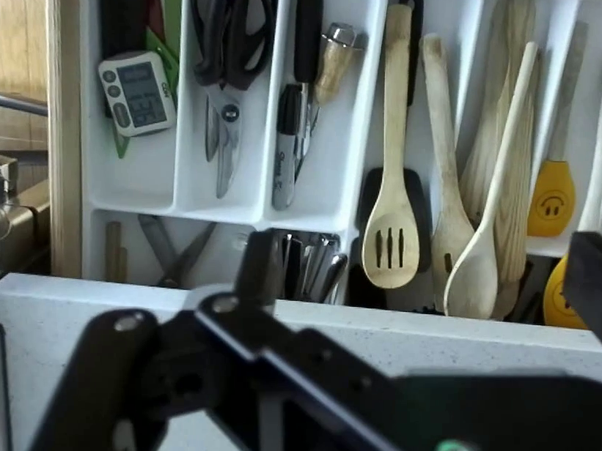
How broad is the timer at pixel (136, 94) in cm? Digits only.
6.3
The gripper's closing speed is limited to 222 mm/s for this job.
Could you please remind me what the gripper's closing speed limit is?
222 mm/s.
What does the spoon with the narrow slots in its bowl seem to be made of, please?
It seems to be made of wood.
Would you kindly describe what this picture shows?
The picture shows an open drawer with a white divided organiser full of kitchen utensils, seen from above with dark gripper parts in the foreground.
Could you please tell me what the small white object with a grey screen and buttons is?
It looks like a digital kitchen timer.
